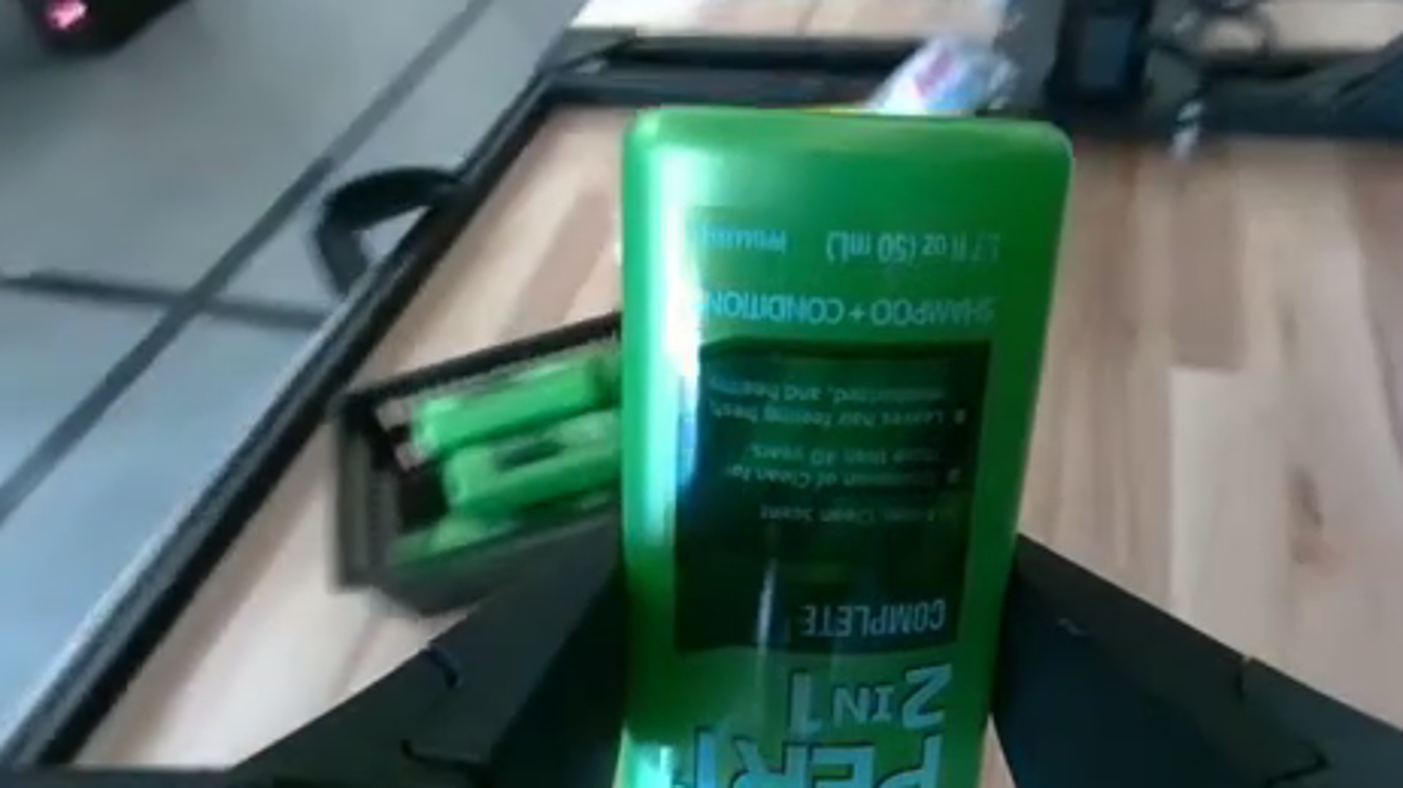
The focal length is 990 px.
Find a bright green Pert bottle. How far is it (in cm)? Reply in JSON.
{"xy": [837, 413], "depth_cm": 7.9}
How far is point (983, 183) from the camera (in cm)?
7.6
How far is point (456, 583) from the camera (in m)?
0.394
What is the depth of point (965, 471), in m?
0.082
